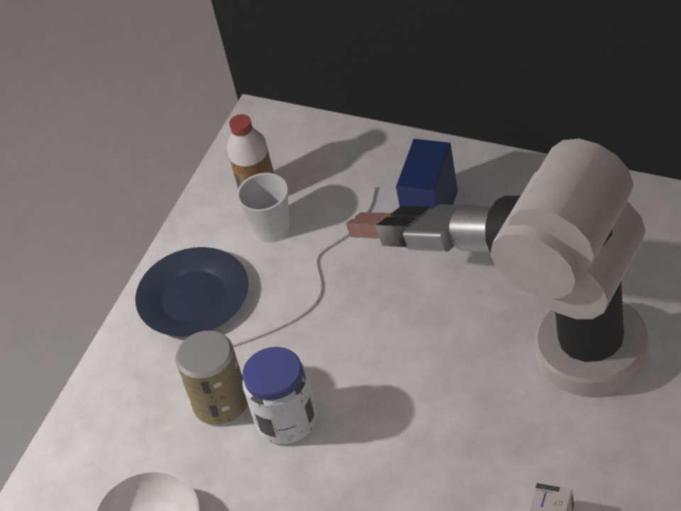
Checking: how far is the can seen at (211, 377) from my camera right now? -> Somewhere near 226cm.
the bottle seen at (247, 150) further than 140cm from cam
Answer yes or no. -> yes
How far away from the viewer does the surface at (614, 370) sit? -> The depth is 226cm.
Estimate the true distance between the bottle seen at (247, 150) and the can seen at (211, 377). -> Just about 38cm.
